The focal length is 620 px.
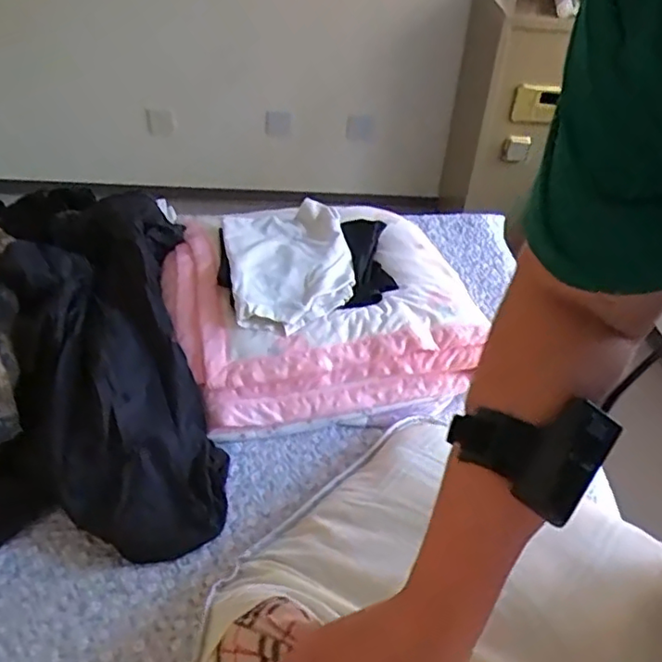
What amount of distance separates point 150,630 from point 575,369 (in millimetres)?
539

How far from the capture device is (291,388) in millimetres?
872

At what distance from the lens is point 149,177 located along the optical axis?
262.1 centimetres

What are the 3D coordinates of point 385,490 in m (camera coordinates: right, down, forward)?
(0.062, 0.182, 0.702)

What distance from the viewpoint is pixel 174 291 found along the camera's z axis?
3.041 feet

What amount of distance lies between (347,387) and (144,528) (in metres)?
0.34

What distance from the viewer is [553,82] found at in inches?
71.52

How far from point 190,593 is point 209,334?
13.32 inches

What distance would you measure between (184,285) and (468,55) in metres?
1.48

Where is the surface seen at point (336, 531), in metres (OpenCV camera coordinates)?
(0.006, 0.219, 0.671)

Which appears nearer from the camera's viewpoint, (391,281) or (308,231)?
(391,281)

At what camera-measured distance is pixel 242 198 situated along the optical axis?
2.47 m

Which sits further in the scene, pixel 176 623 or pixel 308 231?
pixel 308 231

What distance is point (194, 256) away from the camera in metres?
0.99

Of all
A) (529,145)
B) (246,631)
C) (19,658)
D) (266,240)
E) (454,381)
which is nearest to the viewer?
(246,631)

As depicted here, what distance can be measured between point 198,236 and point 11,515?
53.5cm

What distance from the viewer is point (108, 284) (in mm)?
891

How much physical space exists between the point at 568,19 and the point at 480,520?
1852 millimetres

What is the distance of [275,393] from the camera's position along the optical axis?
87.3cm

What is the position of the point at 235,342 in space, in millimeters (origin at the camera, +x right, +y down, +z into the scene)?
(-136, 16, 869)

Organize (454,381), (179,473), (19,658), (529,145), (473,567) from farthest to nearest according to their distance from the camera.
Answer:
1. (529,145)
2. (454,381)
3. (179,473)
4. (19,658)
5. (473,567)

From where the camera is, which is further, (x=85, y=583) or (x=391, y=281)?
(x=391, y=281)

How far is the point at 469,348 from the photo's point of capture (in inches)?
34.59
